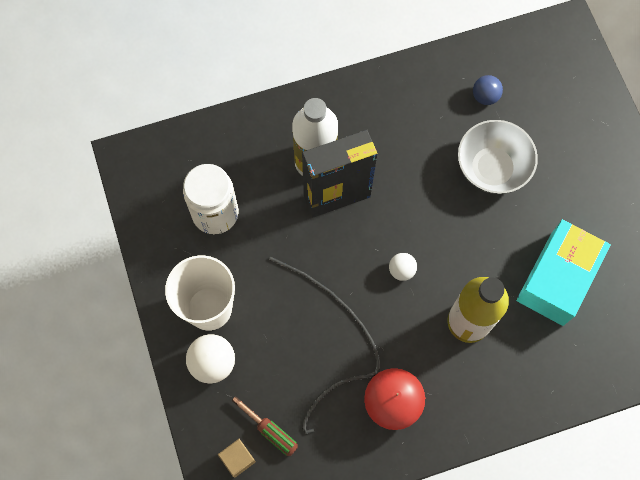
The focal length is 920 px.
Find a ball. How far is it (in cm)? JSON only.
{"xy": [210, 358], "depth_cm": 122.7}
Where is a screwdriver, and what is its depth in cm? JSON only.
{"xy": [270, 430], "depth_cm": 124.3}
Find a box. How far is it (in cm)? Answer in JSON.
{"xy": [563, 273], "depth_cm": 126.9}
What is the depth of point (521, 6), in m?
2.215
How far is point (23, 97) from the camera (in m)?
2.136
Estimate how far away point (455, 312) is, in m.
1.238
